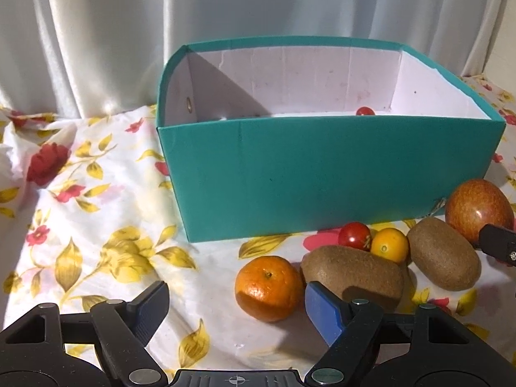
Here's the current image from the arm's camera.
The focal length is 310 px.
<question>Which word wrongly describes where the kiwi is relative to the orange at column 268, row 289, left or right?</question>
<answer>left</answer>
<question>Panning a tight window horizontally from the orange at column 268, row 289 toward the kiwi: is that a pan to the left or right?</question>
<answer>right</answer>
